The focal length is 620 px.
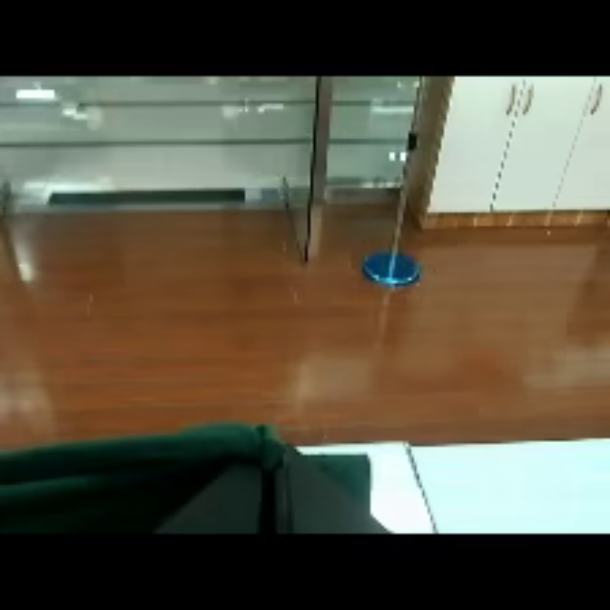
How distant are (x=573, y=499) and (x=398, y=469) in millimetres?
231

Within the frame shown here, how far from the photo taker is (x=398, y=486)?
854 mm

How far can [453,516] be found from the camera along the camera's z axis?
0.812m

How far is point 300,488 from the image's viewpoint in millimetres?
157

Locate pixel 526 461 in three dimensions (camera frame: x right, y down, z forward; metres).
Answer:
(0.372, 0.173, 0.890)

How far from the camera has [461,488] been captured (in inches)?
33.41

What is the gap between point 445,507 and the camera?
32.41 inches

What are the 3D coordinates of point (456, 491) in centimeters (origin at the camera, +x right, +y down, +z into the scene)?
(25.7, 20.5, 84.3)

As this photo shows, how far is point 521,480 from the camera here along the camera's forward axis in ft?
2.827

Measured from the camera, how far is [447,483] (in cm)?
85.4

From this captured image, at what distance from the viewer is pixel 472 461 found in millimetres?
887

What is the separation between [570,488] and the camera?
85.5 cm

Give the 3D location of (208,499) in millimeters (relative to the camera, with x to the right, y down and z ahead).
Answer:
(-14, 38, 150)
